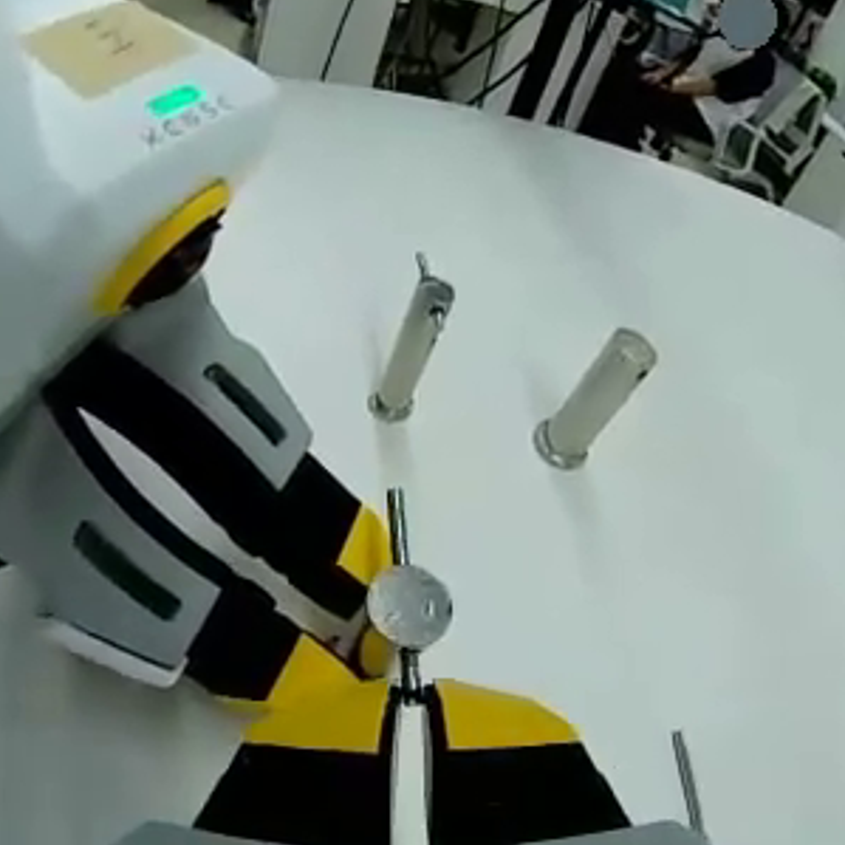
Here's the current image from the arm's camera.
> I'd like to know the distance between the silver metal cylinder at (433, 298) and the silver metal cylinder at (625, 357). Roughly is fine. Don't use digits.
seven centimetres
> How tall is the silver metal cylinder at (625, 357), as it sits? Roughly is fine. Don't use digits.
six centimetres
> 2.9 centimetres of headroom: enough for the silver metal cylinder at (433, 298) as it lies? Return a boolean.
false
